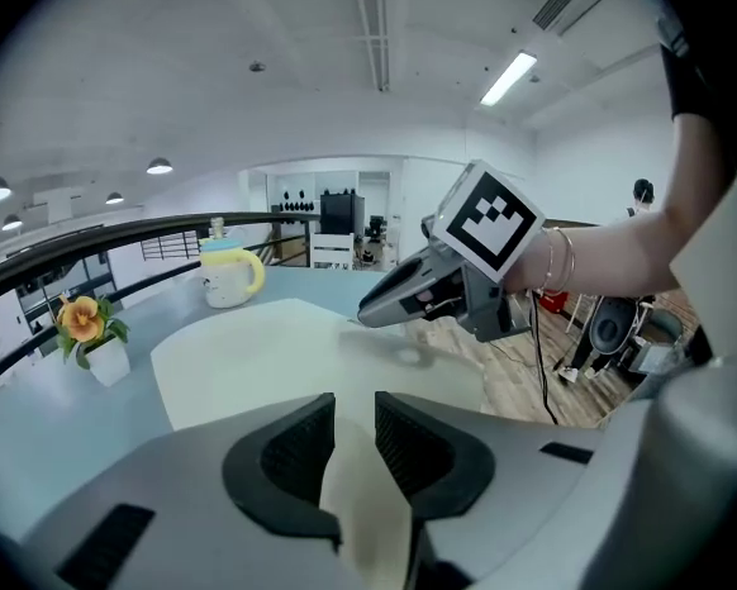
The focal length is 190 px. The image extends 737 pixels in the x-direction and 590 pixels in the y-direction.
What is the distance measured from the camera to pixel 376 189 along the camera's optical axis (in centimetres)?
461.8

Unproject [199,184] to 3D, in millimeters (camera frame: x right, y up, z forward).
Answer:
(-3952, 2682, 3198)

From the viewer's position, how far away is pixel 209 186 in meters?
3.255

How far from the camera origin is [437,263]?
0.166 m

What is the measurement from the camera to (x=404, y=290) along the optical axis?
178 mm

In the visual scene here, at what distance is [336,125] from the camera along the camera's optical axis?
2750mm

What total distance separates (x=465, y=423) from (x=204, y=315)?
506mm

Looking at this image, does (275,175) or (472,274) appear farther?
(275,175)

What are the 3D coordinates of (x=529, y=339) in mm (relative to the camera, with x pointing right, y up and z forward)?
(1779, -482, 1747)

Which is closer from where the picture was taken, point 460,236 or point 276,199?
point 460,236

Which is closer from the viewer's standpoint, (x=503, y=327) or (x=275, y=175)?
(x=503, y=327)

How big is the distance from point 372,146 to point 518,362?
12.310ft

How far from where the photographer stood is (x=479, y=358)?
1473mm

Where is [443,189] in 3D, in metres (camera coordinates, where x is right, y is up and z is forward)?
(1.387, 1.922, 3.144)

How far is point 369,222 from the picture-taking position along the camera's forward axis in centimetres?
477.5

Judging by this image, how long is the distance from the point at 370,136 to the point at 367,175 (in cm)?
170.6

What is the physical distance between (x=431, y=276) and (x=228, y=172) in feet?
16.348

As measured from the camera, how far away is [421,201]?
329.6 cm

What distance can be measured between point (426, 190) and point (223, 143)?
13.994 ft

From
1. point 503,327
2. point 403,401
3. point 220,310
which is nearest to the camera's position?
point 403,401

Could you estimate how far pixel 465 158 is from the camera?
9.421 feet

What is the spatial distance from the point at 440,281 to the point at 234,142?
4921 mm

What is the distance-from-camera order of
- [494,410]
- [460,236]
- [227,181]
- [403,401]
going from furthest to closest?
1. [227,181]
2. [494,410]
3. [460,236]
4. [403,401]
